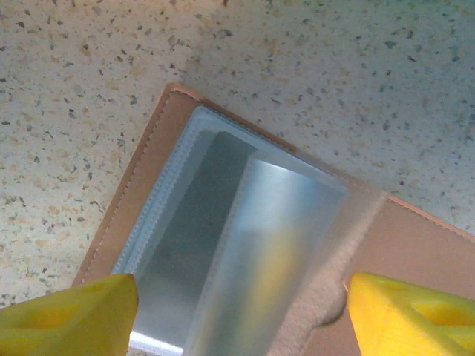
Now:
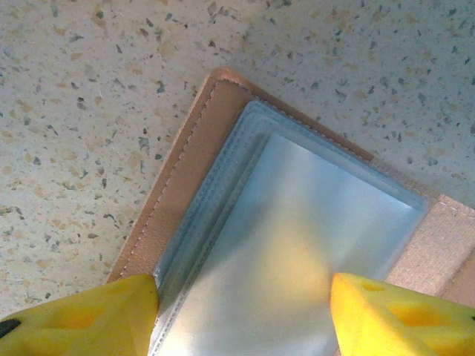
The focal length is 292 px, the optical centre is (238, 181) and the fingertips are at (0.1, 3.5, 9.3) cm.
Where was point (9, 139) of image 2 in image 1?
[15, 142]
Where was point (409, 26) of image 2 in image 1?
[325, 48]
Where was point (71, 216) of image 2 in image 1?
[64, 203]
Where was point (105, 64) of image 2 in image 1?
[90, 84]
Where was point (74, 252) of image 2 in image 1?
[66, 233]
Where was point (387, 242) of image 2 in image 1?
[321, 218]
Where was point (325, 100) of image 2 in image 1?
[263, 106]
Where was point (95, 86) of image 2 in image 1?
[82, 100]
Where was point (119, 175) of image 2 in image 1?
[102, 169]
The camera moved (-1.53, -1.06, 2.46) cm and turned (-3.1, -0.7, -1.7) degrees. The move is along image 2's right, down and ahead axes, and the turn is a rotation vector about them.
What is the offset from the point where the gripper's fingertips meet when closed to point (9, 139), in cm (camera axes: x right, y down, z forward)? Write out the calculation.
Match in image 1: (15, 142)
Lens distortion: small
Without the rotation = (15, 142) rotated by (3.1, 0.7, 1.7) degrees = (20, 120)
Disparity in y = 120 − 139 = -19 px
Pixels from centre = 120 − 181 = -61 px
Depth = (focal length × move down − pixels from centre × move ahead) / disparity = (292 × (-1.06) − (-61) × 2.46) / (-19) = (-309.52 − (-150.06)) / (-19) = -159.46 / (-19) = 8.4 cm
Right of the camera = (x − centre x) × depth / focal length = (9 − 238) × 8.4 / 292 = -6.6 cm
Down from the camera = (y − centre y) × depth / focal length = (139 − 181) × 8.4 / 292 = -1.2 cm
From the fingertips = (right, down, depth) − fingertips = (-6.6, -1.2, 8.4) − (0.1, 3.5, 9.3) = (-6.7, -4.7, -0.9) cm
Between the fingers? no
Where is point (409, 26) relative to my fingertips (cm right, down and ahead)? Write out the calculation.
Match in image 1: (325, 48)
Lens distortion: small
Without the rotation = (325, 48) rotated by (3.1, 0.7, 1.7) degrees = (336, 31)
Disparity in x = 336 − 409 = -73 px
Pixels from centre = 336 − 238 = 98 px
Depth = (focal length × move right − pixels from centre × move ahead) / disparity = (292 × (-1.53) − 98 × 2.46) / (-73) = (-446.76 − 241.08) / (-73) = -687.84 / (-73) = 9.4 cm
Right of the camera = (x − centre x) × depth / focal length = (409 − 238) × 9.4 / 292 = 5.5 cm
Down from the camera = (y − centre y) × depth / focal length = (26 − 181) × 9.4 / 292 = -5.0 cm
From the fingertips = (right, down, depth) − fingertips = (5.5, -5.0, 9.4) − (0.1, 3.5, 9.3) = (5.4, -8.5, 0.1) cm
Between the fingers? no
